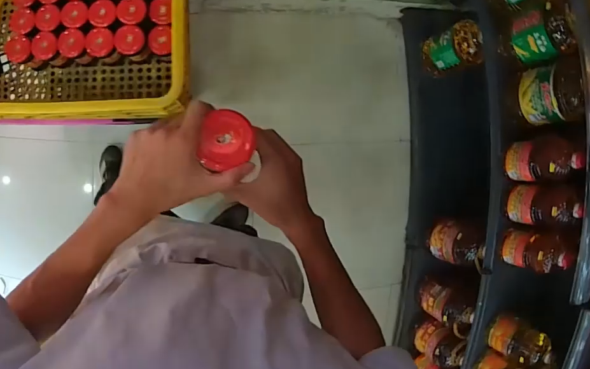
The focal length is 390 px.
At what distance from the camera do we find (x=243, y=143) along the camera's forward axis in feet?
1.312

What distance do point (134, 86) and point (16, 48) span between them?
0.299 m

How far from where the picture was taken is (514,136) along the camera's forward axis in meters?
1.009

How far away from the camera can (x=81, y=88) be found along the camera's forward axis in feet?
2.699

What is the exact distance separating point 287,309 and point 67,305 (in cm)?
23.3

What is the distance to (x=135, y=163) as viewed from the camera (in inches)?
14.49

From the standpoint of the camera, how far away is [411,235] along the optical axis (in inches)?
57.50

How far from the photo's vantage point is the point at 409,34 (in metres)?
1.444

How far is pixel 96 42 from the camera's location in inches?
27.60

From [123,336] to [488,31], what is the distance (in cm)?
115.2

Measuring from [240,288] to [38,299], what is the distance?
0.209m

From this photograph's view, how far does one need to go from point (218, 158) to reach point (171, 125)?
0.196ft

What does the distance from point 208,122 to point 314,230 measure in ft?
0.610

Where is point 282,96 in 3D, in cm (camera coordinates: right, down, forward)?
(-4.6, -33.4, 147.2)

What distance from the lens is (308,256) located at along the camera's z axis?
18.37 inches

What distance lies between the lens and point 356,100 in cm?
148.0

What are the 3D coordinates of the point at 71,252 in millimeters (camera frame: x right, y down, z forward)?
(-212, 79, 341)

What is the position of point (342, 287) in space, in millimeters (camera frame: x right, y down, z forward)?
(64, 129, 478)
